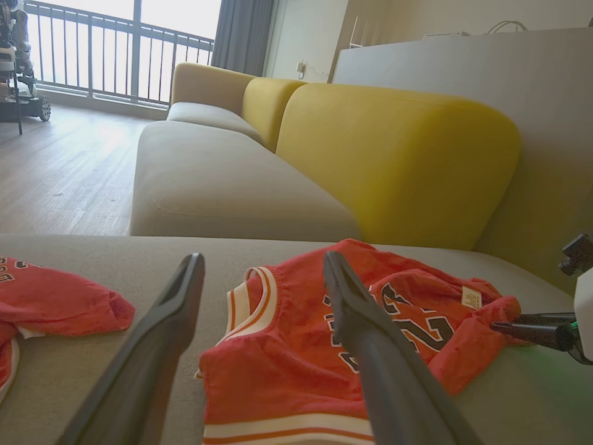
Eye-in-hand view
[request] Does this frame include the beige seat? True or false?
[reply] True
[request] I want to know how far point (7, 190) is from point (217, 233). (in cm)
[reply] About 107.9 cm, straight-line.
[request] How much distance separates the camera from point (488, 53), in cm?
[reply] 89.4 cm, roughly.
